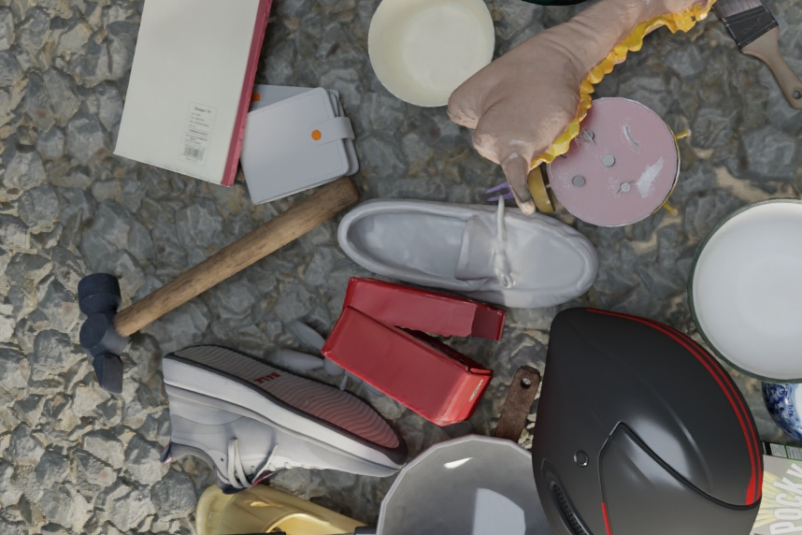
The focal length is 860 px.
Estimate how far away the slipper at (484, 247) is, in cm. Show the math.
Edge pixels: (344, 216), (596, 277)
Actual size across the line of sight ≈ 24.1 cm
Apparent size = sqrt((596 - 344)^2 + (277 - 216)^2) = 259 px
Depth = focal length * actual size / apparent size = 860 * 24.1 / 259 = 80.0 cm
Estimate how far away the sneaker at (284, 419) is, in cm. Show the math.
Edge pixels: (161, 369), (406, 458)
Actual size across the line of sight ≈ 25.4 cm
Apparent size = sqrt((406 - 161)^2 + (458 - 369)^2) = 261 px
Depth = focal length * actual size / apparent size = 860 * 25.4 / 261 = 83.7 cm
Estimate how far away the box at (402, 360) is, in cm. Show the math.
Edge pixels: (339, 316), (492, 377)
Actual size across the line of sight ≈ 14.5 cm
Apparent size = sqrt((492 - 339)^2 + (377 - 316)^2) = 165 px
Depth = focal length * actual size / apparent size = 860 * 14.5 / 165 = 75.6 cm
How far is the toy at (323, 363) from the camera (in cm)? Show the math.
Edge pixels: (275, 351), (362, 392)
Actual size across the line of sight ≈ 9.5 cm
Apparent size = sqrt((362 - 275)^2 + (392 - 351)^2) = 96 px
Depth = focal length * actual size / apparent size = 860 * 9.5 / 96 = 85.1 cm
